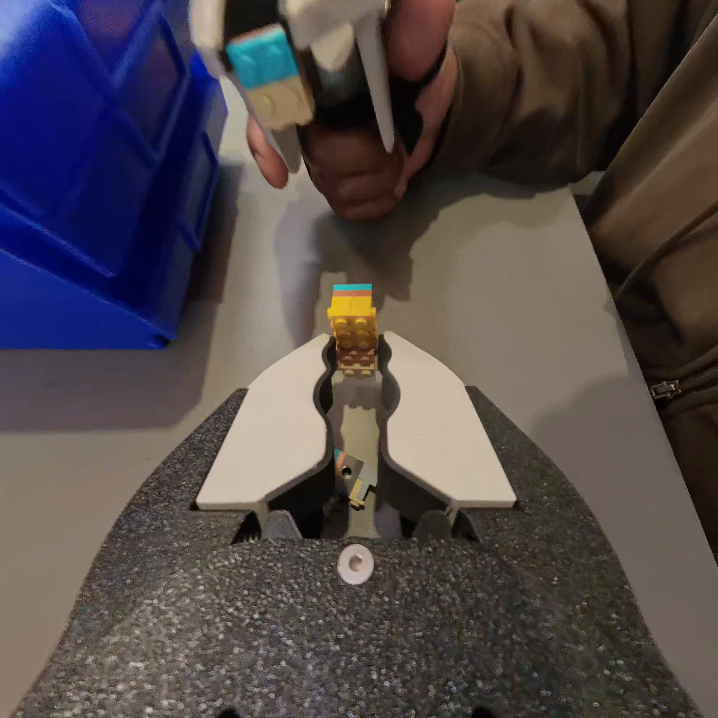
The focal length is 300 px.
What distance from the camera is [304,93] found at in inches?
3.23

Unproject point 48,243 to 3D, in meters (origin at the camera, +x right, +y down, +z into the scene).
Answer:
(-0.100, -0.037, 0.097)

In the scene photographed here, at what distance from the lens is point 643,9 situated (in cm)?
20.6

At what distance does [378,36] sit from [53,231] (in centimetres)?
11.4

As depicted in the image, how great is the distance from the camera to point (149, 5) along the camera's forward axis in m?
0.135

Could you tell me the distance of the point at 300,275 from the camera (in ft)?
0.696

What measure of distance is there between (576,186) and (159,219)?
336 mm

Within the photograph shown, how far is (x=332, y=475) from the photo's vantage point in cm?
7.6

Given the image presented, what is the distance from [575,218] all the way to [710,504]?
217 millimetres

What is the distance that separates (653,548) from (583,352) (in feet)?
0.371

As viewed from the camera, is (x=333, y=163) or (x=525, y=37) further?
(x=525, y=37)

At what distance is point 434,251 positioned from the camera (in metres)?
0.229

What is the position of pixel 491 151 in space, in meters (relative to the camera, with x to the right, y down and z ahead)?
(0.103, -0.160, 0.232)

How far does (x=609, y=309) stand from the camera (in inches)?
8.60

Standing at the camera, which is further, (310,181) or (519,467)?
(310,181)

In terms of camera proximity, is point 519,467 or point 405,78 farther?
point 405,78

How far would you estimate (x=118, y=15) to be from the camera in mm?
117
